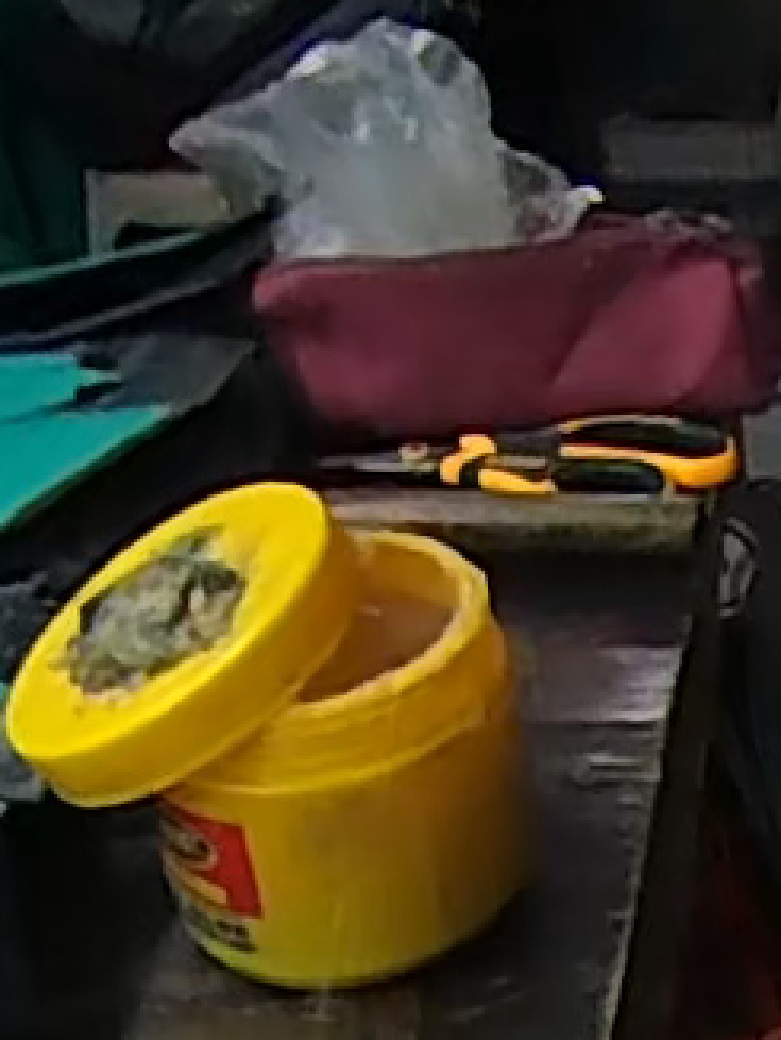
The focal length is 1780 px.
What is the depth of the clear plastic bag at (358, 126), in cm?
67.8
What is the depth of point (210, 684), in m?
0.42
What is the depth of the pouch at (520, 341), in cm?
70.6
